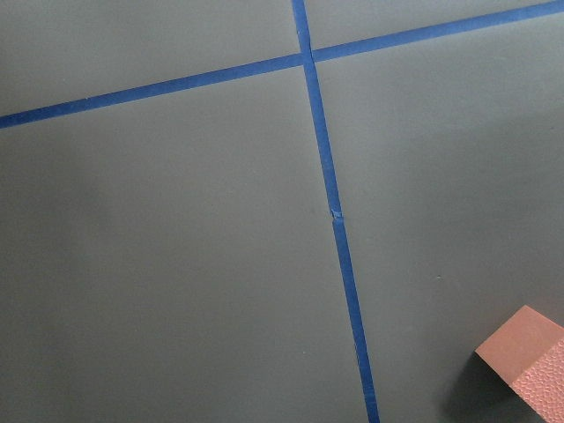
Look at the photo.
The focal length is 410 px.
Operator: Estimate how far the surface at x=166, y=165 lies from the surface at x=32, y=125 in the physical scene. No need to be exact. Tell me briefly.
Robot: 12 centimetres
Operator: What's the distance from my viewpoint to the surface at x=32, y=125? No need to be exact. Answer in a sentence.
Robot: The surface at x=32, y=125 sits about 35 centimetres away.
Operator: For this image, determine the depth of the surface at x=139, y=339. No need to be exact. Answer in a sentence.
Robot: The surface at x=139, y=339 sits about 37 centimetres away.
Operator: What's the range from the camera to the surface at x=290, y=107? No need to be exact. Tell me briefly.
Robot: 34 centimetres, roughly.
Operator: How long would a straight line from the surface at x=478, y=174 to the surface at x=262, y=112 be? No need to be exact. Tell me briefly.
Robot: Just about 19 centimetres.
